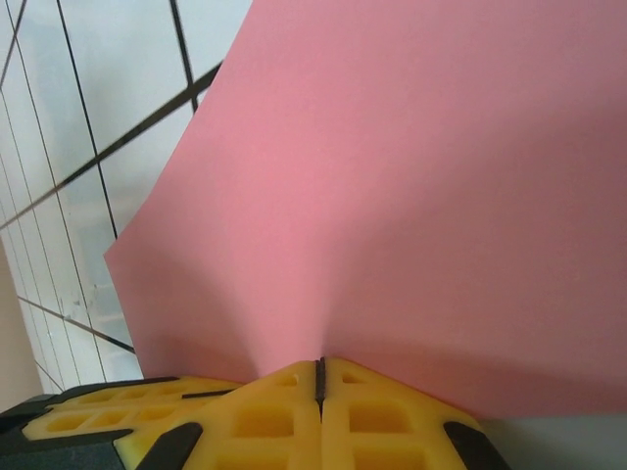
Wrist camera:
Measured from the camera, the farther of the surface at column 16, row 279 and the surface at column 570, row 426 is the surface at column 16, row 279.
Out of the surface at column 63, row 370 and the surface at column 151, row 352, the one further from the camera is the surface at column 63, row 370.
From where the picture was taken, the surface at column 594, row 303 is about 5.3 cm away.
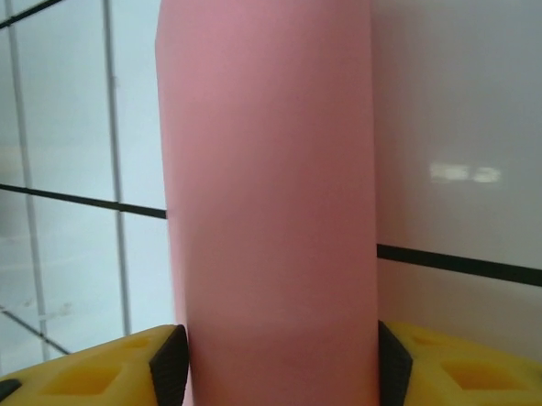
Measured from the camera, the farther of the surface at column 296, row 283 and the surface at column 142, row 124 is the surface at column 142, row 124.
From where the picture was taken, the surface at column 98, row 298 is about 19.2 cm away.
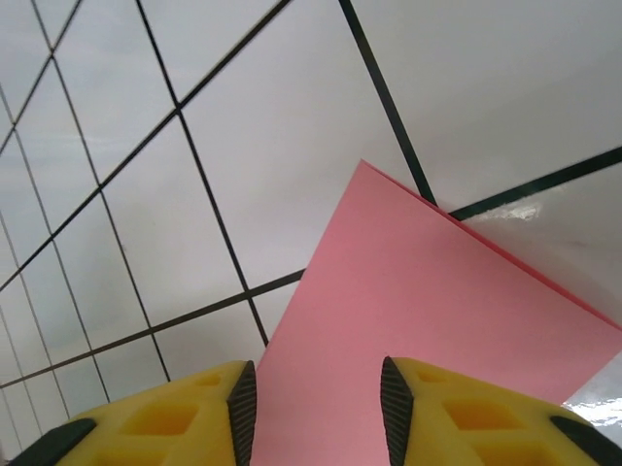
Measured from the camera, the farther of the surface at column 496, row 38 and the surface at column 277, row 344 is the surface at column 277, row 344.
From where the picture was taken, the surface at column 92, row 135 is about 24.6 cm away.
